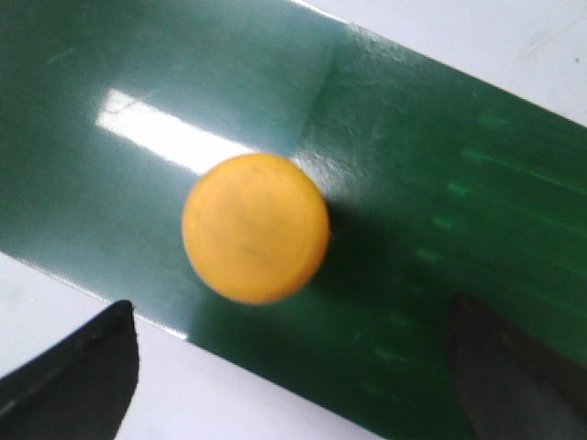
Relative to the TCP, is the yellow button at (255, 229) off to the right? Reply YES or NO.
NO
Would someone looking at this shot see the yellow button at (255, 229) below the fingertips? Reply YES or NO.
NO
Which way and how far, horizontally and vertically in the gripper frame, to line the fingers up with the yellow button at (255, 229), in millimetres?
left by 12 mm, up by 24 mm
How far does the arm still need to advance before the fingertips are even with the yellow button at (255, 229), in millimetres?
11 mm
